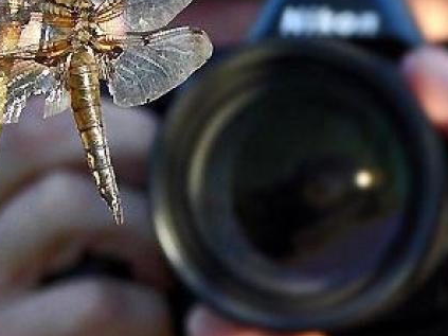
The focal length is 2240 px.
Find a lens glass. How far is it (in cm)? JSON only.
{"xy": [302, 183], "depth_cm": 73.1}
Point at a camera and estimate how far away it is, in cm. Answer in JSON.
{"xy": [332, 180], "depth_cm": 72.6}
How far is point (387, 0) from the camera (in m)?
0.77
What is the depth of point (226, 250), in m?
0.71
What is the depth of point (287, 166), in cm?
72.6
